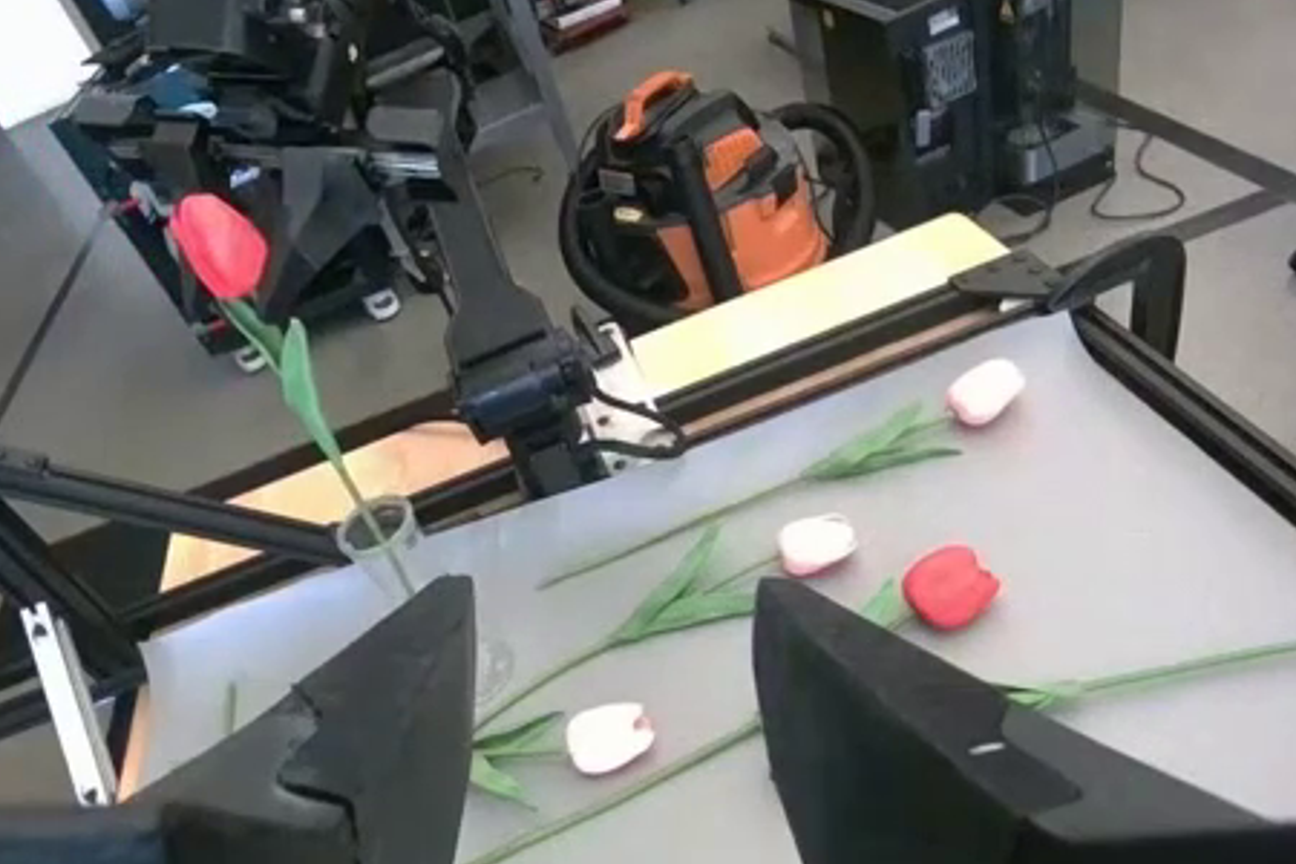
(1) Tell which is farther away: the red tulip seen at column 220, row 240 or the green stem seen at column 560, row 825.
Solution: the green stem
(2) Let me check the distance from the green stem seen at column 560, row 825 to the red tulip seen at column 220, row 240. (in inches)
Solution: 13.5 inches
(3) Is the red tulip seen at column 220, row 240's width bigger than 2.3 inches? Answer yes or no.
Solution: no
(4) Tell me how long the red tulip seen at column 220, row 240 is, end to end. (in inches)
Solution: 2.0 inches
